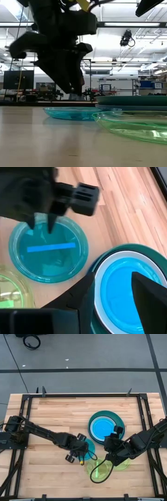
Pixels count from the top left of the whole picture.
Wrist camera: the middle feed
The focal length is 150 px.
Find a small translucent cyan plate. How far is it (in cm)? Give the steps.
Pixel: (49, 253)
Endpoints: (8, 244), (88, 254)
Size in pixels = √((88 − 8)² + (254 − 244)²) = 81 px
Real size ≈ 16.3 cm
Distance = focal length × real size ÷ size in pixels = 150 × 16.3 ÷ 81 = 30.2 cm
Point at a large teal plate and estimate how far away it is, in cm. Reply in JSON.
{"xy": [164, 271], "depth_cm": 36.3}
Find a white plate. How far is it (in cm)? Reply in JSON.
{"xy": [99, 301], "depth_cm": 27.9}
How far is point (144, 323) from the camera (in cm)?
8.3
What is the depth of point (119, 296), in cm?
31.3
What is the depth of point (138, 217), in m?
0.453
